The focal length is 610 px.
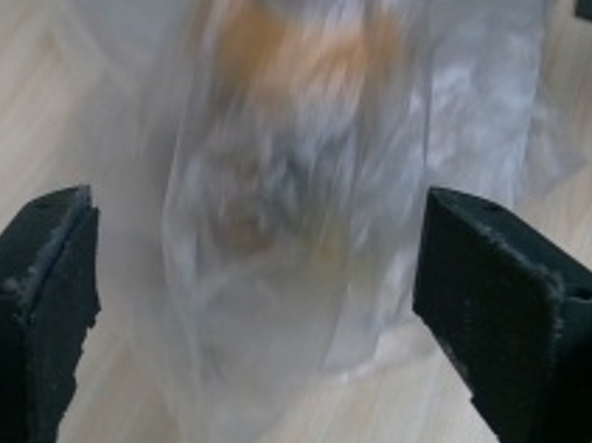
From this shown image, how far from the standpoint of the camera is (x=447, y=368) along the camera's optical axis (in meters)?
0.27

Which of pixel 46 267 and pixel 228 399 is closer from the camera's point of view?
pixel 46 267

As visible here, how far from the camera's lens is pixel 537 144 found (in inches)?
11.58

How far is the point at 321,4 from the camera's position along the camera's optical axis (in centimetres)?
15.2

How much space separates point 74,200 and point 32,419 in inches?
1.37

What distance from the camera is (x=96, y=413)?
0.23m

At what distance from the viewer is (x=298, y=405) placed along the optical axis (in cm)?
24.7

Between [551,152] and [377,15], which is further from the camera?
[551,152]

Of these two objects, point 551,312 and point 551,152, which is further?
point 551,152

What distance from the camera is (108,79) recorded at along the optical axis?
30.2 cm

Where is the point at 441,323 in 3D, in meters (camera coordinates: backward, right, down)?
(-0.102, 0.022, 0.016)

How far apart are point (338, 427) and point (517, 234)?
6.89 inches

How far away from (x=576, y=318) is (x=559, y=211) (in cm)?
26.5

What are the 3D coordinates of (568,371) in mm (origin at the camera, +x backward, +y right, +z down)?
(-77, 31, 17)

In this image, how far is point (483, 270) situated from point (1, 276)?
0.07 meters

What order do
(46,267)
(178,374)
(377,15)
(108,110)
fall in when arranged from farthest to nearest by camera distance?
(108,110) → (178,374) → (377,15) → (46,267)

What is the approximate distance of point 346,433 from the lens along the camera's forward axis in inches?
9.70

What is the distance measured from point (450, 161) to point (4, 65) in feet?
0.74

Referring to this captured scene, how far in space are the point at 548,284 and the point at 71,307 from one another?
62 millimetres

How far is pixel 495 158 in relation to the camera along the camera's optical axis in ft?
0.85

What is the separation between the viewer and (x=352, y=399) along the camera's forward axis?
0.831 feet

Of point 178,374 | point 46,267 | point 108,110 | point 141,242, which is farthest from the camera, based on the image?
point 108,110

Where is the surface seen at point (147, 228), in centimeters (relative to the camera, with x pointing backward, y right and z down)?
(-26.8, -6.7, 0.3)
